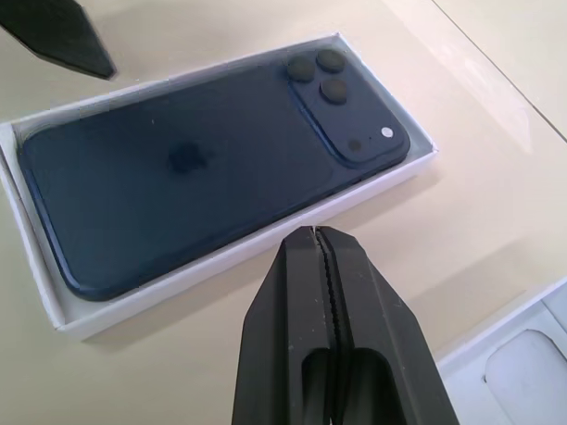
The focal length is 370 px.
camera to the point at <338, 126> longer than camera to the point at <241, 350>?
yes

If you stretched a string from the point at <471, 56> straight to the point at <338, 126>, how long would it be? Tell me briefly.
approx 149 millimeters

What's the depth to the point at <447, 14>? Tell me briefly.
Its depth is about 279 millimeters.

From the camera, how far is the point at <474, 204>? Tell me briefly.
It's about 197 millimeters away.

